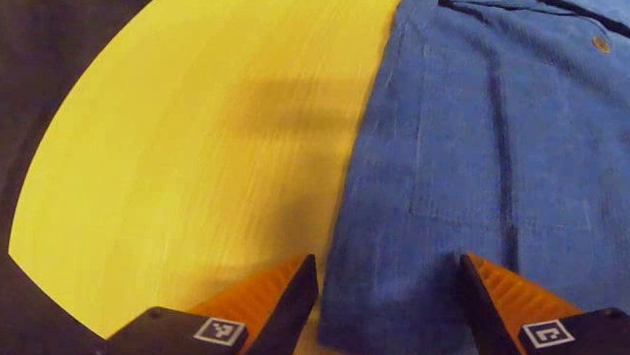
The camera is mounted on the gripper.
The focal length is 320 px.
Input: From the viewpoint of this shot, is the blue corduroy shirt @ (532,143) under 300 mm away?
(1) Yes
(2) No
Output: (1)
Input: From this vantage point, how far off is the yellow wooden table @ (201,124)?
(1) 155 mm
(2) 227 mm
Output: (2)
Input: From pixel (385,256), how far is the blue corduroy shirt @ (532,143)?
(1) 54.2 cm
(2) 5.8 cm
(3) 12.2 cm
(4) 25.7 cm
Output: (3)
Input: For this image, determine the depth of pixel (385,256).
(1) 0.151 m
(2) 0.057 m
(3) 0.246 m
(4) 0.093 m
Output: (1)
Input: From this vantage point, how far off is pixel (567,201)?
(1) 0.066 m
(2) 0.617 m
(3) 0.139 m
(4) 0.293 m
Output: (3)
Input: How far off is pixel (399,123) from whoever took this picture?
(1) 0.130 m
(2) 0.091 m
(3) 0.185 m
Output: (3)
